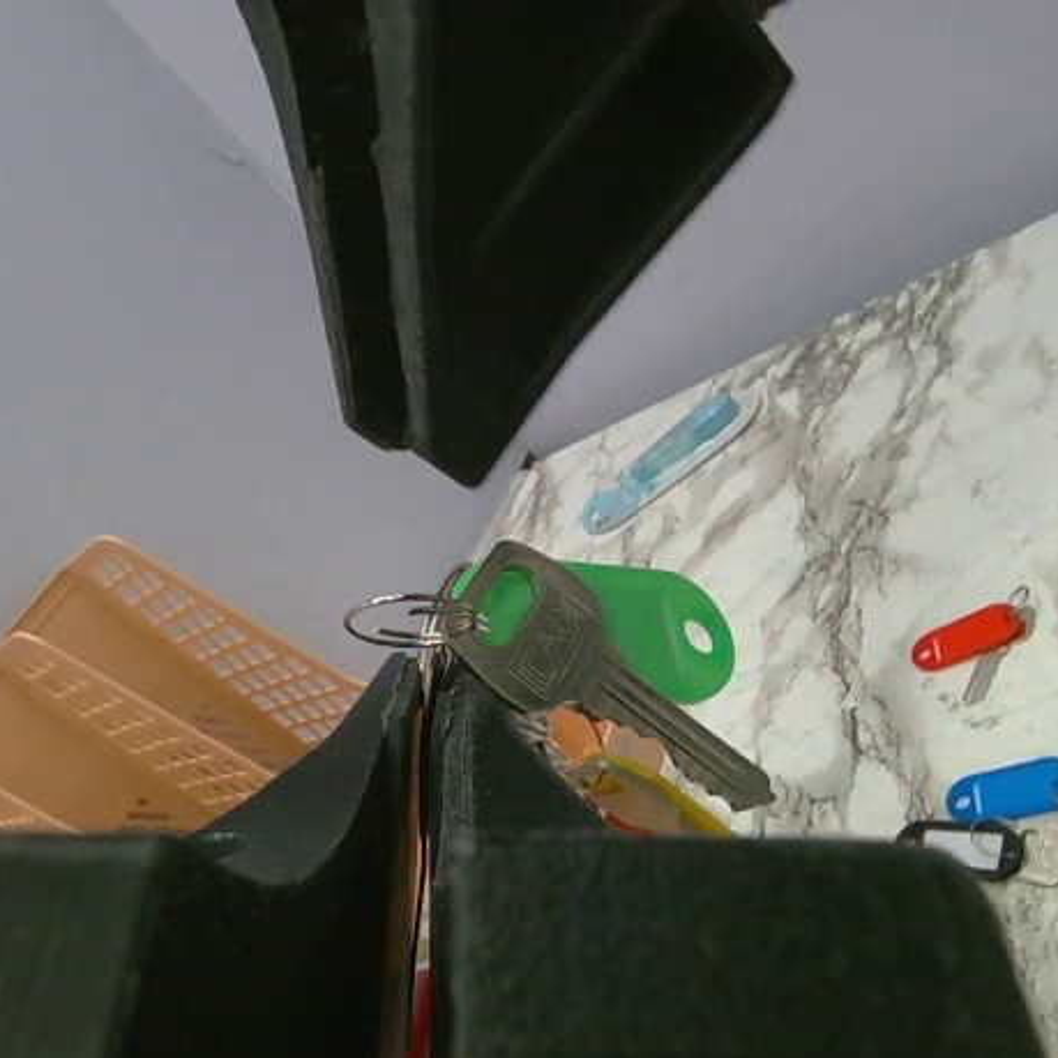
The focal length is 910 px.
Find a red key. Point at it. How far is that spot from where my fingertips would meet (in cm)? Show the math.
Where the fingertips would meet: pixel (437, 677), depth ≈ 14.9 cm
Red key: pixel (996, 623), depth ≈ 38.7 cm
Forward = object depth - fingertip depth = 38.7 - 14.9 = 23.8 cm
Right of the fingertips ≈ 23.0 cm
Down from the fingertips ≈ 0.7 cm
Total distance = sqrt(forward^2 + right^2 + down^2) = sqrt(23.8^2 + 23.0^2 + 0.7^2) = 33.1 cm
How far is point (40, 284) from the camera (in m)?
0.669
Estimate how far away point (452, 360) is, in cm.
14.1
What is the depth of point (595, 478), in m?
0.796
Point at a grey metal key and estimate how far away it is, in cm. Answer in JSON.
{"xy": [556, 662], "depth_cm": 12.2}
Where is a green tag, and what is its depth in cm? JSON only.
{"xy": [669, 632], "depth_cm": 13.6}
